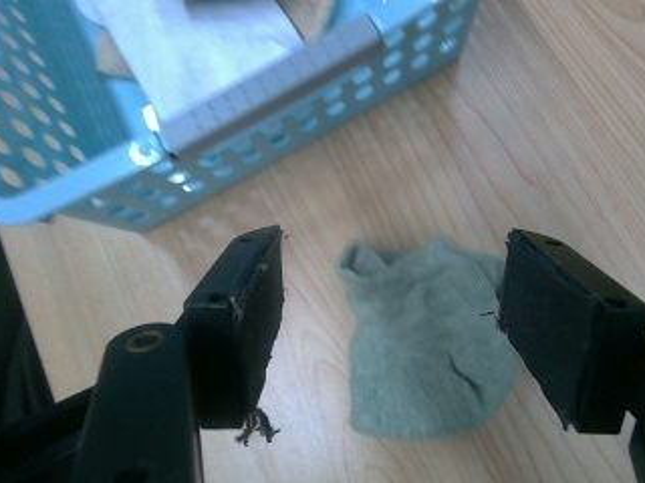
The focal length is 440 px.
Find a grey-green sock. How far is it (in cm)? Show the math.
Location: (432, 353)
Edge pixels: (421, 249), (436, 435)
Size in the image = √((436 − 421)² + (435 − 249)²) = 187 px
Actual size ≈ 8.4 cm
Depth = focal length × actual size ÷ size in the image = 440 × 8.4 ÷ 187 = 19.8 cm
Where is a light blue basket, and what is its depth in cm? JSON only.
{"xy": [61, 153], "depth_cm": 19.8}
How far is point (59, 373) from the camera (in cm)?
21.5
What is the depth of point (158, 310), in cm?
21.7
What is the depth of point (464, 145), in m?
0.218
